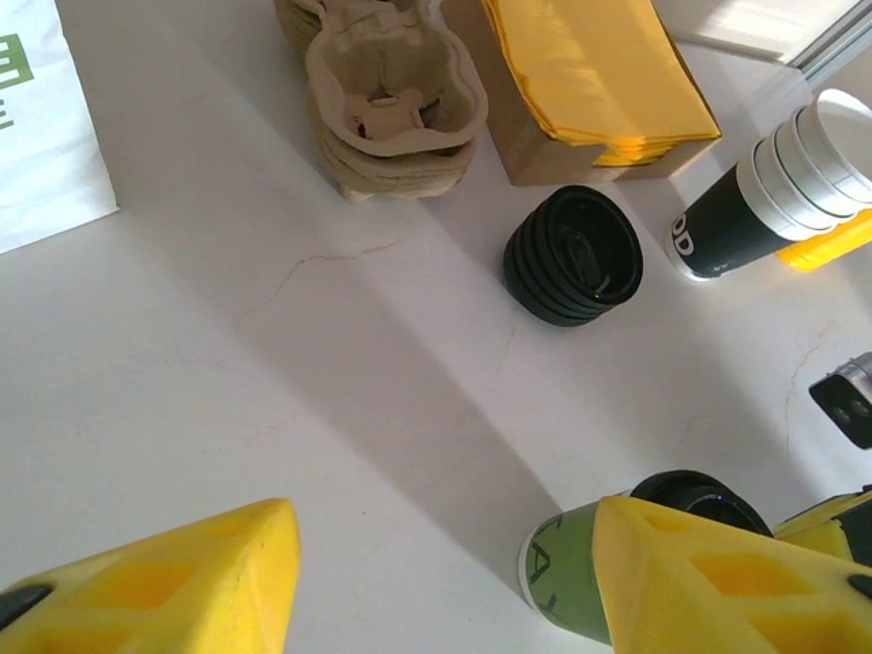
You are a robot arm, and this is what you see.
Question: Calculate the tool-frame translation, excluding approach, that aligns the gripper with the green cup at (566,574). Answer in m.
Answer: right by 0.064 meters / down by 0.162 meters

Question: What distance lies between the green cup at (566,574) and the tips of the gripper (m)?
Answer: 0.214 meters

